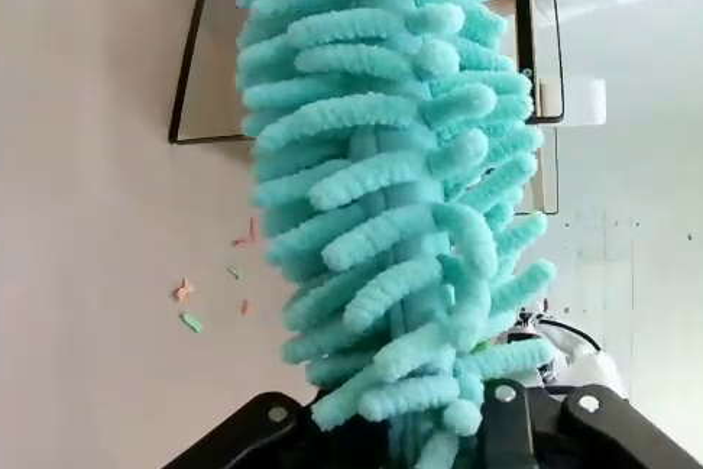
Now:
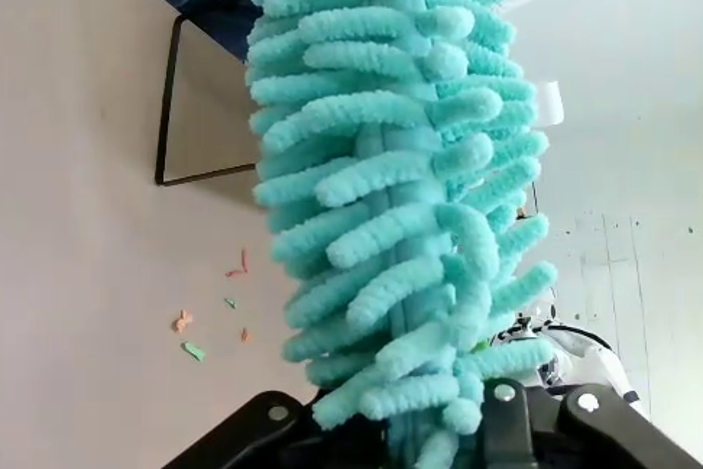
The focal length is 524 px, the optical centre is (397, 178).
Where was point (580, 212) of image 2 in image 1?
[582, 204]
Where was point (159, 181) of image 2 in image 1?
[173, 139]
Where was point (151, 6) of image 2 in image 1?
out of view
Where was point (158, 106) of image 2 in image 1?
[178, 58]
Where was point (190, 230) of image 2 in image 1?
[199, 194]
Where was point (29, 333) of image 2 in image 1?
[19, 299]
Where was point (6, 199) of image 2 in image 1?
[4, 149]
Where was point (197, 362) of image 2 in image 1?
[195, 335]
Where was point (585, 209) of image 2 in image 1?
[587, 202]
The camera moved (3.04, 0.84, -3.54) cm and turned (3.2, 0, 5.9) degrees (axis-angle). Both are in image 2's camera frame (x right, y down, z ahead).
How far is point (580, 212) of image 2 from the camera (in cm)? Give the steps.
In image 1: (582, 204)
Lens distortion: too large to triangulate
Depth by eye ≈ 384.1 cm
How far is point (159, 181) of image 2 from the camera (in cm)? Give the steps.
In image 1: (173, 139)
Lens distortion: too large to triangulate
Depth by eye ≈ 51.2 cm
